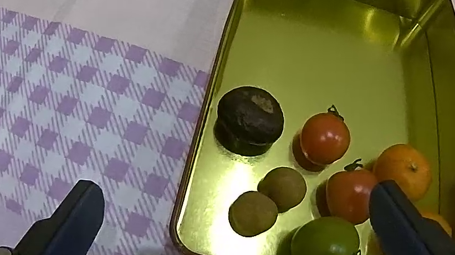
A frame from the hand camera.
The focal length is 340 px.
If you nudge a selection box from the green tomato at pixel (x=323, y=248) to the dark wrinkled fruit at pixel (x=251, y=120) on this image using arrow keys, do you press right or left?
Left.
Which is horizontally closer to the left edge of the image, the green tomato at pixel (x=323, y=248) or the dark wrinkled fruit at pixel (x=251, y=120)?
The dark wrinkled fruit.
